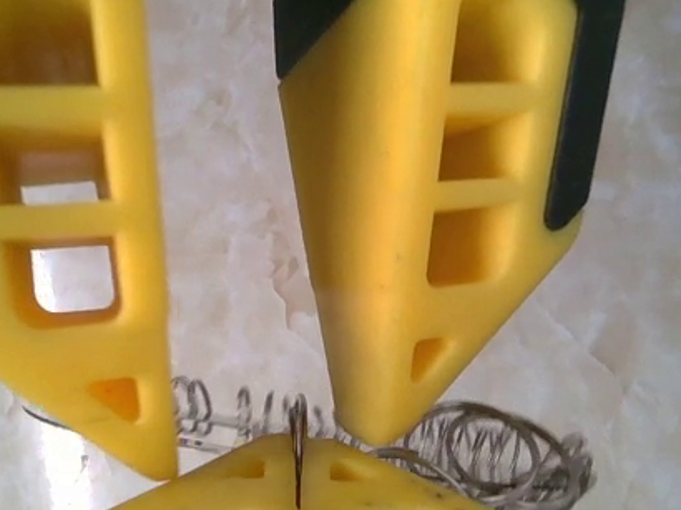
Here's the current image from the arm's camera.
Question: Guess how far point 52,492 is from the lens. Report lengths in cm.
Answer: Depth: 39.5 cm.

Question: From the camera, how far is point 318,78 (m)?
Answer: About 0.098 m.

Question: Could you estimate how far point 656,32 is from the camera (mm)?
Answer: Depth: 460 mm.

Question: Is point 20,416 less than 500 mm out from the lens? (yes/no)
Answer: Yes

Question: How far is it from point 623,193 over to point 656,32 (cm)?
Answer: I'd say 12.3 cm.

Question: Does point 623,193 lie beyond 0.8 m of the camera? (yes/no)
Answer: No

